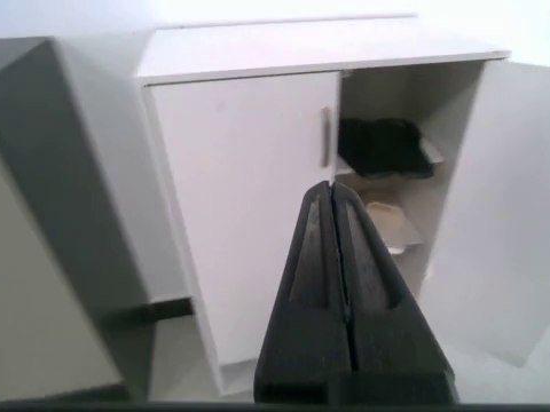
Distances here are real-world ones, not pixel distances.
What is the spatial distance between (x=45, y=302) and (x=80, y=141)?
0.28m

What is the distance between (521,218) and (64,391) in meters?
0.90

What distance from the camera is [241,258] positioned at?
64.0 centimetres

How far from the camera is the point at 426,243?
2.477 feet

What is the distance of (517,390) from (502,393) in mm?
41

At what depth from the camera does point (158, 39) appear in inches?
24.04

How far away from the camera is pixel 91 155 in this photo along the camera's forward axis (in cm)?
74.8

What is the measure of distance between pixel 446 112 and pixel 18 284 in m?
0.73

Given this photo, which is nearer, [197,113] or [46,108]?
[197,113]

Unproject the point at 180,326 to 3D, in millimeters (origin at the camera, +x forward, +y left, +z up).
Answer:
(1050, 256, -327)

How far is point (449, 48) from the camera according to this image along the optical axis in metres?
0.51

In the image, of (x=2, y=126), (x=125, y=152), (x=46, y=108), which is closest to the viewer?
(x=2, y=126)

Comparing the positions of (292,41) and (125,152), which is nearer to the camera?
(292,41)

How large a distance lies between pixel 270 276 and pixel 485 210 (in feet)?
1.25

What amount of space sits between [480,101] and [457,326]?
0.50 m

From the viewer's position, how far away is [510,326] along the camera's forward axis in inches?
28.45

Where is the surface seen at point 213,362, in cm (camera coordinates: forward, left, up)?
(81.1, 12.9, -32.9)

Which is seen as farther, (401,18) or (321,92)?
(401,18)

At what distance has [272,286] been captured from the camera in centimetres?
69.0

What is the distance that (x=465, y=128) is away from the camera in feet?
1.89

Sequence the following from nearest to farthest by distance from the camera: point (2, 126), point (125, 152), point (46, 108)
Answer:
point (2, 126) < point (46, 108) < point (125, 152)

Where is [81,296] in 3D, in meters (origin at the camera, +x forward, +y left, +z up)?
(0.642, 0.314, -0.149)

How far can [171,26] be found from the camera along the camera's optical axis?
26.34 inches
